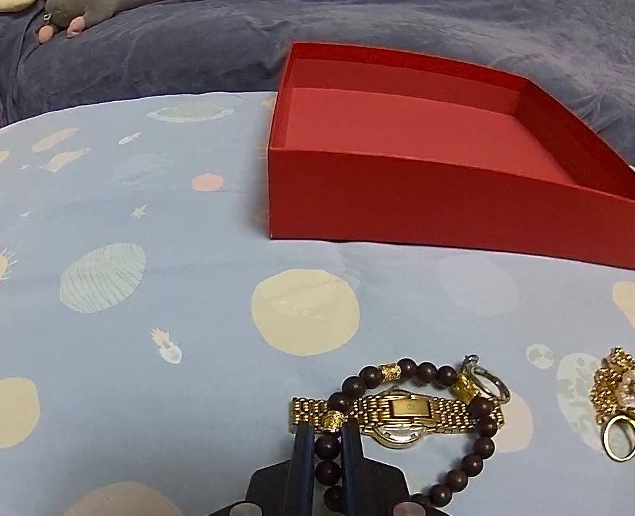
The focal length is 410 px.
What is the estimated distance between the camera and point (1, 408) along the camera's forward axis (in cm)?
12.1

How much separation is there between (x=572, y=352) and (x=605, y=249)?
0.087 m

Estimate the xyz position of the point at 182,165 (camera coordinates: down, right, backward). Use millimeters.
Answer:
(-63, -88, -255)

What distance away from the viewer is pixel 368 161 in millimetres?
171

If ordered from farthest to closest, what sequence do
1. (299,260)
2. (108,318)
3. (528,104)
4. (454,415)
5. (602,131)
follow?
(602,131), (528,104), (299,260), (108,318), (454,415)

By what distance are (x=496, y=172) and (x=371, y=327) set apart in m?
0.092

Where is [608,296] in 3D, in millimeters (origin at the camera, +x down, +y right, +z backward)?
(14, 165, -189)

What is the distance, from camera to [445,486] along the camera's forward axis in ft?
0.364

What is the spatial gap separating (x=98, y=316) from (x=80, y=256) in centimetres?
4.8

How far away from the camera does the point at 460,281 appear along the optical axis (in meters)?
0.186

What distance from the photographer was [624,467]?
0.375 ft

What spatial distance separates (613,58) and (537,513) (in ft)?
4.293

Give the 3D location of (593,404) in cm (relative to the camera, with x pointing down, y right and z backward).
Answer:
(5.8, 12.0, -13.8)

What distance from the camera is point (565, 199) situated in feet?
0.588

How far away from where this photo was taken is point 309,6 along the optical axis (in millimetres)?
854

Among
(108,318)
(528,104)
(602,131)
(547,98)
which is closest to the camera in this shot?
(108,318)

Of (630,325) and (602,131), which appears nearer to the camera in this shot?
(630,325)

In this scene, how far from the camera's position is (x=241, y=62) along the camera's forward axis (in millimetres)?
748

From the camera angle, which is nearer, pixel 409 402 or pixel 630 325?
pixel 409 402

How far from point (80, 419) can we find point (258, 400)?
0.069 m

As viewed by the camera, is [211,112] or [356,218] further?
[211,112]

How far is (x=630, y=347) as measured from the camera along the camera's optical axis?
162mm

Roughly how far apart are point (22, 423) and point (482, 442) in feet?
0.570
